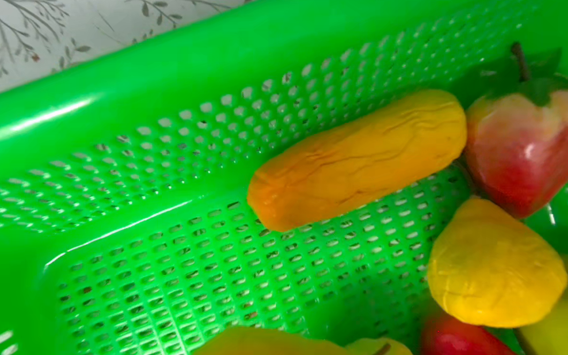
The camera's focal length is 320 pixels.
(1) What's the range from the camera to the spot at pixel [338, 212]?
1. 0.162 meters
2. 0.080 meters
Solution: 1.
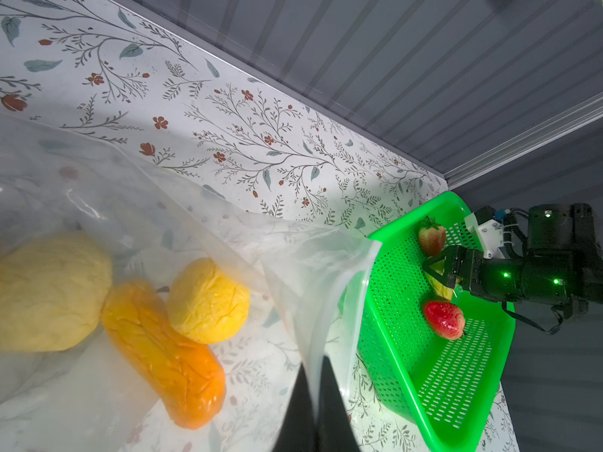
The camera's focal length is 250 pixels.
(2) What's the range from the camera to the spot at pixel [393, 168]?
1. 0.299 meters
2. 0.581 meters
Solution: 2.
